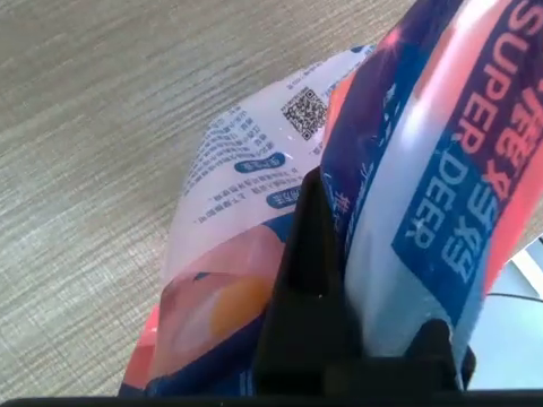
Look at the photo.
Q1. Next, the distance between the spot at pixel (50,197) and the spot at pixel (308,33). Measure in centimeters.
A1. Close to 15.4 centimetres.

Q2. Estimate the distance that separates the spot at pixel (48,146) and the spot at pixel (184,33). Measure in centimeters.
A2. They're about 8.6 centimetres apart.

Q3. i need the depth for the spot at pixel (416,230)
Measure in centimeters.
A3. I'd say 6.4 centimetres.

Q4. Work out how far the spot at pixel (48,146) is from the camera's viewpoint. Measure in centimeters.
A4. Estimated at 18.6 centimetres.

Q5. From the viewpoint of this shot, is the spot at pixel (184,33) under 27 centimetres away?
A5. Yes

